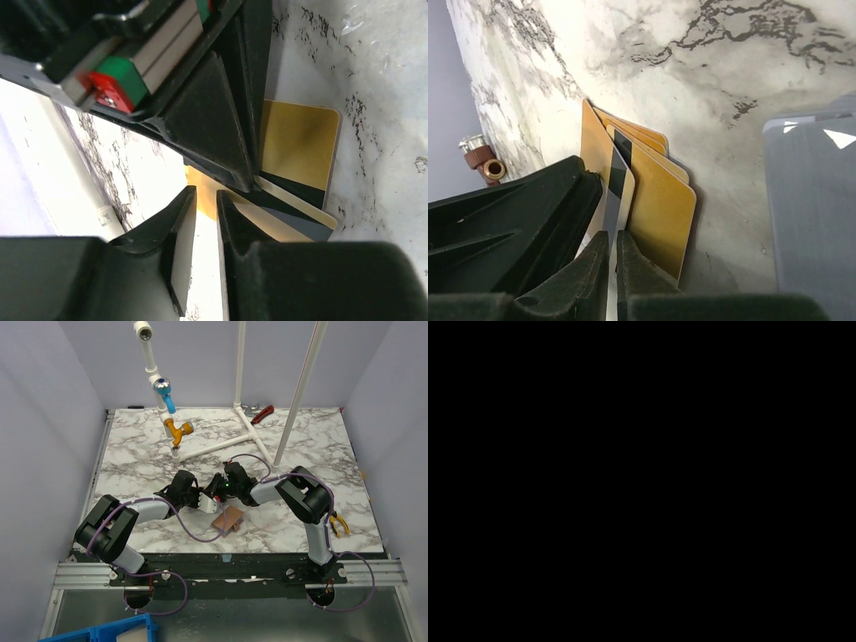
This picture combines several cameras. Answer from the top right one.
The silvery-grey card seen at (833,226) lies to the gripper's right.
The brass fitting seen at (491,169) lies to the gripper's left.
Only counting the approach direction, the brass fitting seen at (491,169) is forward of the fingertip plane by 21 centimeters.
